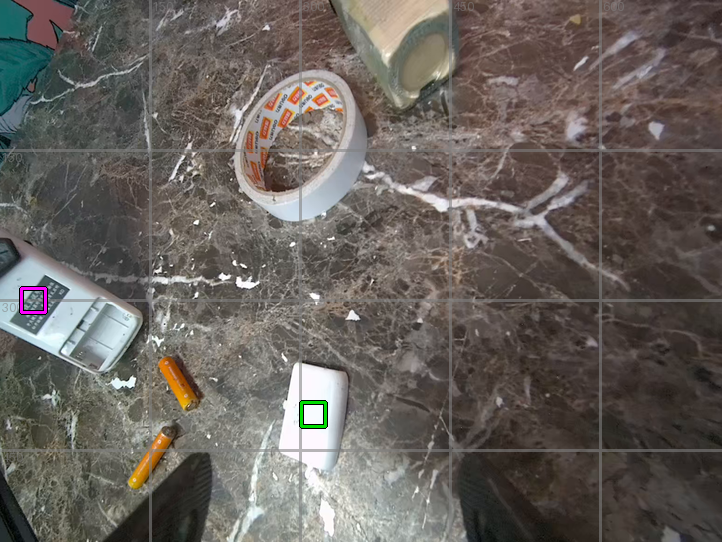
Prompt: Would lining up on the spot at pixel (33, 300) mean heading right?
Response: no

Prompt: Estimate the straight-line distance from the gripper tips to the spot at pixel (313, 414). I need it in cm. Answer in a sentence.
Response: From the fingertips, the distance to the spot at pixel (313, 414) comes to 8.2 cm.

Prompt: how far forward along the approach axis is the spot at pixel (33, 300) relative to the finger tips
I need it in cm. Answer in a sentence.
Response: Moving straight along its axis, the tool tip reaches the level of the spot at pixel (33, 300) after 13.6 cm.

